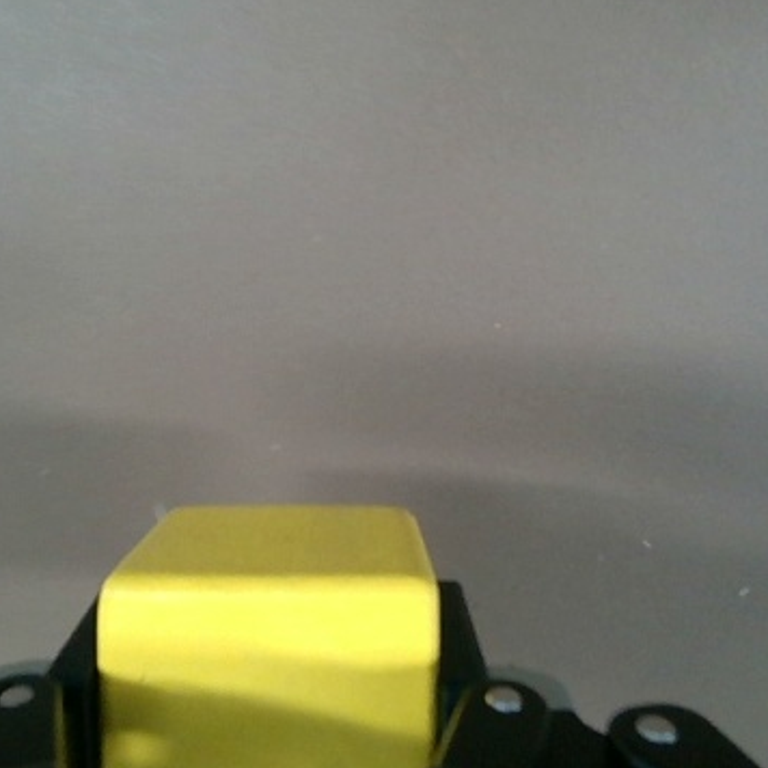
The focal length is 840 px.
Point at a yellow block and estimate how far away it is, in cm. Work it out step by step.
Location: (268, 633)
Endpoints: (102, 672), (434, 672)
Size in pixels = 434 - 102 = 332 px
True size ≈ 5.1 cm
Distance = focal length · true size / size in pixels = 840 · 5.1 / 332 = 12.9 cm
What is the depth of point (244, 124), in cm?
25.1
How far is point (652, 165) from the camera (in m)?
0.252
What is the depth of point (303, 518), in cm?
16.9
